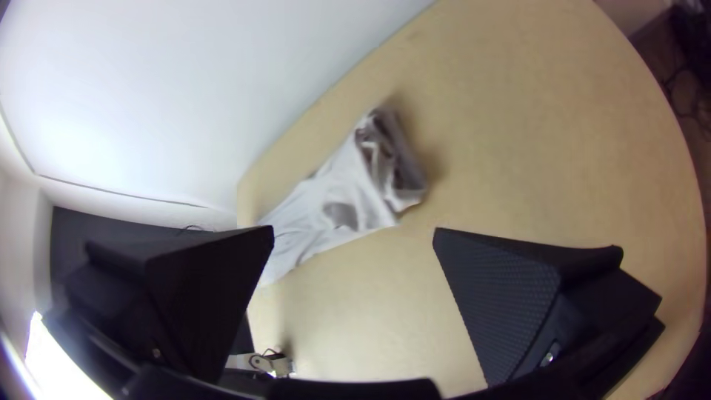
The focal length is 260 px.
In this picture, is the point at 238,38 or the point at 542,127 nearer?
the point at 542,127

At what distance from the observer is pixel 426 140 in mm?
384

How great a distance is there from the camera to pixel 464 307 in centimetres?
7.9

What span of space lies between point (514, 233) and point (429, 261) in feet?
0.435

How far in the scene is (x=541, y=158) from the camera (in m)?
0.251

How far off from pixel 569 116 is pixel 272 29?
524mm

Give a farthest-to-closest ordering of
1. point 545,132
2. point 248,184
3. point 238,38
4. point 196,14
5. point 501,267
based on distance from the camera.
1. point 248,184
2. point 238,38
3. point 196,14
4. point 545,132
5. point 501,267

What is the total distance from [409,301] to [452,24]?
0.466 meters

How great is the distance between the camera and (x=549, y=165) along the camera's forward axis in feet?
0.794

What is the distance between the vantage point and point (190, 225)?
4.733 feet

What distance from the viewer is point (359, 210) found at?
0.461m

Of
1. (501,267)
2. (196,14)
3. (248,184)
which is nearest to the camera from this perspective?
(501,267)

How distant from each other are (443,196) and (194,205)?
126.8cm

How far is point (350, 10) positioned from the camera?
0.434 m

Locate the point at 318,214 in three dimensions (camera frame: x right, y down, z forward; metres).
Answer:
(-0.077, 0.100, 0.550)

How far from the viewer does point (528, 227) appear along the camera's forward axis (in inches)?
9.91

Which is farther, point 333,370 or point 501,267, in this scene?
point 333,370

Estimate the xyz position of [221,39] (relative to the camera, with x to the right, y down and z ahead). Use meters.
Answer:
(-0.268, -0.263, 0.417)

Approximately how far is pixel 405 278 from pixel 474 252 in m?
0.328

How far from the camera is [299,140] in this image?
2.180ft

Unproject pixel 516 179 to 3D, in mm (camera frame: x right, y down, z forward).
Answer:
(204, 13, 273)

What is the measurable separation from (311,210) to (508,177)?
423mm
